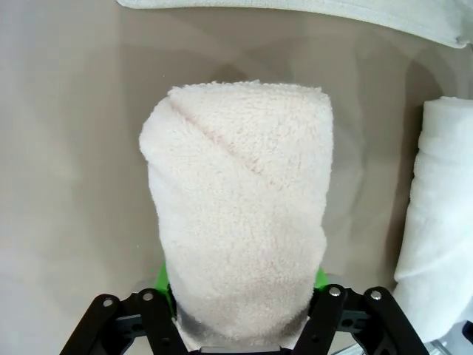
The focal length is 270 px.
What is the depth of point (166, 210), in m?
0.091
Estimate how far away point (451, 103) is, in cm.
13.1
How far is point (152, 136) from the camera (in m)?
0.086
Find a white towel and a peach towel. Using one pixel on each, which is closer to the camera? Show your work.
White towel: pixel (440, 230), depth ≈ 15.0 cm
Peach towel: pixel (236, 214), depth ≈ 8.7 cm
Compare the depths: 8.7 < 15.0
Closer to the camera: peach towel
